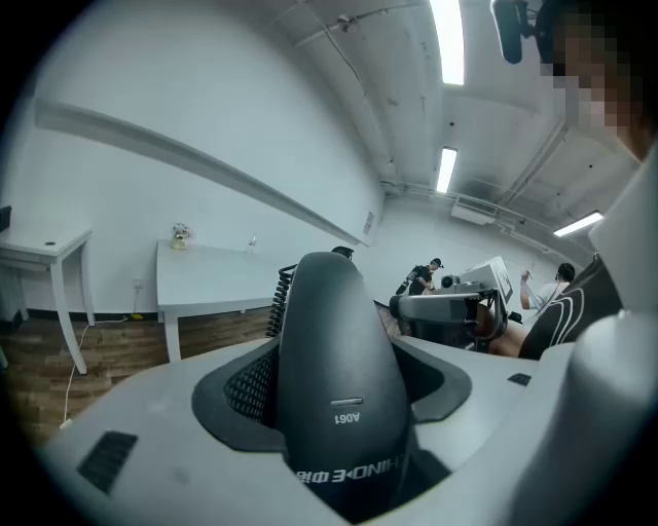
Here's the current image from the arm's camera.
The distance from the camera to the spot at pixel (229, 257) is 1.2 m.
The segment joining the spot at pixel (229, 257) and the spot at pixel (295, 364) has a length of 1.4 m.
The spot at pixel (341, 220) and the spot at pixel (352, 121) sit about 1.7 m from each other.
